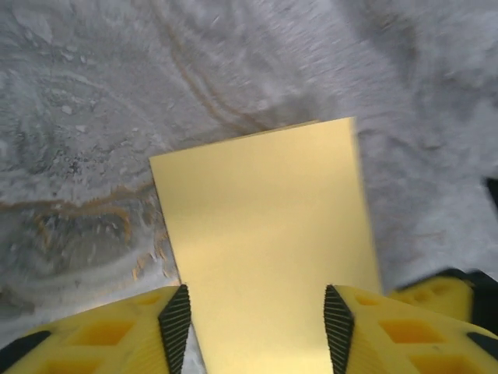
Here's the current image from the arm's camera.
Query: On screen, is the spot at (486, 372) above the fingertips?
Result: No.
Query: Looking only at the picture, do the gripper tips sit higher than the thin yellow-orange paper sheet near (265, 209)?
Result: No.
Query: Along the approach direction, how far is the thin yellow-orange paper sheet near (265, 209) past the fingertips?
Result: The thin yellow-orange paper sheet is 6.1 centimetres ahead.
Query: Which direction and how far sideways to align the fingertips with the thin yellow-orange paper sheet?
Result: Should be 0.4 centimetres to the right.
